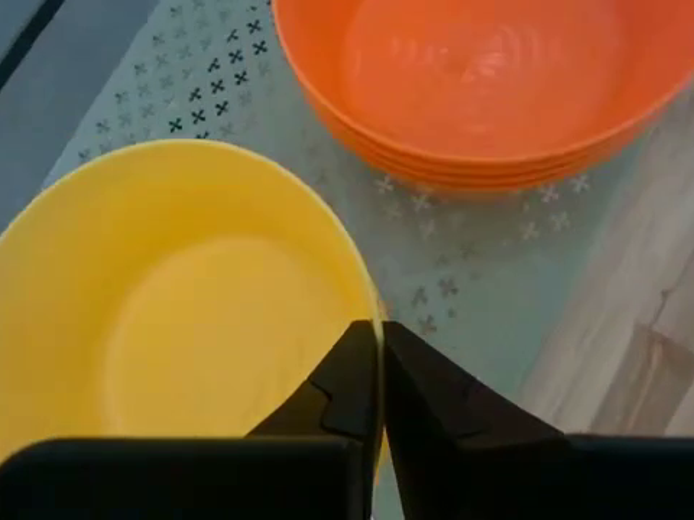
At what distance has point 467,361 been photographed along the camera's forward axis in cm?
29.4

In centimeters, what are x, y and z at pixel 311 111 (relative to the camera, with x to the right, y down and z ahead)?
(-2.7, -11.1, 35.2)

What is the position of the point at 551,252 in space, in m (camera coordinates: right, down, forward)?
(0.129, -0.005, 0.299)

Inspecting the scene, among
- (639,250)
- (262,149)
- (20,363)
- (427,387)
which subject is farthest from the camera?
(262,149)

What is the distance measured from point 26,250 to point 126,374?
0.05m

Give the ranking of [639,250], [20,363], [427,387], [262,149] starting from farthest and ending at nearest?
[262,149], [639,250], [20,363], [427,387]

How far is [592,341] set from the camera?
28.4 cm

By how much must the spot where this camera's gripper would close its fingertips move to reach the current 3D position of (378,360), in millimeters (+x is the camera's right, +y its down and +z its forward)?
(-1, -1, -19)

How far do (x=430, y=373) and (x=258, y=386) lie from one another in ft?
0.25

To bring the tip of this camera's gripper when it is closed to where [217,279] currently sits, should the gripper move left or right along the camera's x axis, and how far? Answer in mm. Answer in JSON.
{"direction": "left", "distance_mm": 49}

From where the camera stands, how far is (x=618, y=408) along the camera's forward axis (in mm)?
274

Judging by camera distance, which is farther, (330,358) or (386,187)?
(386,187)

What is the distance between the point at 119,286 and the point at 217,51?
11.37 inches

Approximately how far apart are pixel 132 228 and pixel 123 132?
272 mm

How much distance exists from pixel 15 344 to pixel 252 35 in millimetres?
319

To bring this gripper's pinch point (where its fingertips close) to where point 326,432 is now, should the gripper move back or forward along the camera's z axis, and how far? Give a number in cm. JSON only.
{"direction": "back", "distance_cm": 5.0}

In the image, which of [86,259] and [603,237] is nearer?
[86,259]

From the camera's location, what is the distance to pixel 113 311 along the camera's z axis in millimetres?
149

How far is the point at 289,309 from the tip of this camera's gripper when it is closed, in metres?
0.04

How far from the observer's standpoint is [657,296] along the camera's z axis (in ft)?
0.93

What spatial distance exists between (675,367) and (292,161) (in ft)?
0.91

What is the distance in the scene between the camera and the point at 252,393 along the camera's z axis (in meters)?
0.14

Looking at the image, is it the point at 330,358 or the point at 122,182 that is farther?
the point at 122,182

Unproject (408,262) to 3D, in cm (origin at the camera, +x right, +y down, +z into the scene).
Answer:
(4.1, 0.2, 31.4)

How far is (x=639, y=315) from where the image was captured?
28.2 cm

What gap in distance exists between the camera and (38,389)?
0.13 meters

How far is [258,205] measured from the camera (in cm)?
13.6
